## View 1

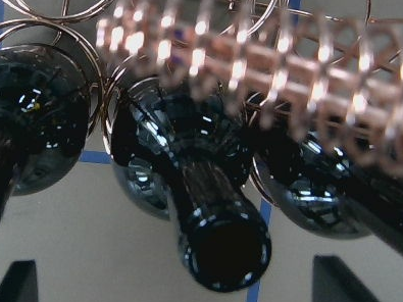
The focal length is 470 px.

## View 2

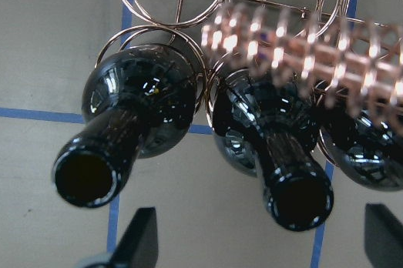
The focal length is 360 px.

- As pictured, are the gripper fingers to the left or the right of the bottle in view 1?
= right
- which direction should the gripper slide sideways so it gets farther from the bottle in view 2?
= right
